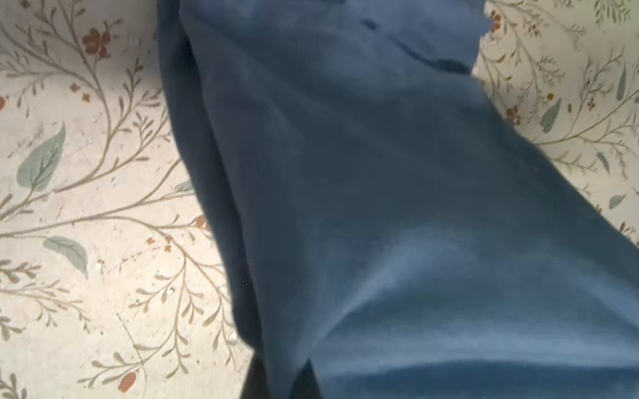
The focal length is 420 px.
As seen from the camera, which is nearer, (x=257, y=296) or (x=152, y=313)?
(x=257, y=296)

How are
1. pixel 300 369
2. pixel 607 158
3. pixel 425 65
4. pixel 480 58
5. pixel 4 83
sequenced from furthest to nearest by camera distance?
pixel 607 158, pixel 480 58, pixel 425 65, pixel 4 83, pixel 300 369

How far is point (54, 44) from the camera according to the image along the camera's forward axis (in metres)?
0.174

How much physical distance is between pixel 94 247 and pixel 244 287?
0.135m

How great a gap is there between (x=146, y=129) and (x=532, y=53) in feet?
1.010

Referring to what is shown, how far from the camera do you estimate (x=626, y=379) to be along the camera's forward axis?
20.5 centimetres

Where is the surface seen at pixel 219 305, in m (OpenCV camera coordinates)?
(-0.059, 0.056, 0.252)

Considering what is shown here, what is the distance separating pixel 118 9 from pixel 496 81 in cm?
27.6

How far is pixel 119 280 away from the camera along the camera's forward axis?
8.55 inches

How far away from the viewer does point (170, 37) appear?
0.621 ft

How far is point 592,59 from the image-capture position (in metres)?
0.396

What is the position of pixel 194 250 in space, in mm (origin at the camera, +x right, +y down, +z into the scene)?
(-70, 25, 235)

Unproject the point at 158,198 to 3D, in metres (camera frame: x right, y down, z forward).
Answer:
(-0.086, -0.001, 0.217)

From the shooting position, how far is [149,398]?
0.795 feet

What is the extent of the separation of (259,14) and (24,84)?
0.113m

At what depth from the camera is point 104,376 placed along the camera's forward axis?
22.5 centimetres

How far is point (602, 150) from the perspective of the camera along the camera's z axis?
433mm

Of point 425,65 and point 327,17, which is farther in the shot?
point 425,65

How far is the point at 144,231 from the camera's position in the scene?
218 millimetres

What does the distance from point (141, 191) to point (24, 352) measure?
0.088m

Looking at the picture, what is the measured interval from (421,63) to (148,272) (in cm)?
19.7

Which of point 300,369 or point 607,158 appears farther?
point 607,158

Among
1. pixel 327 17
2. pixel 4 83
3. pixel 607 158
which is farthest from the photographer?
pixel 607 158
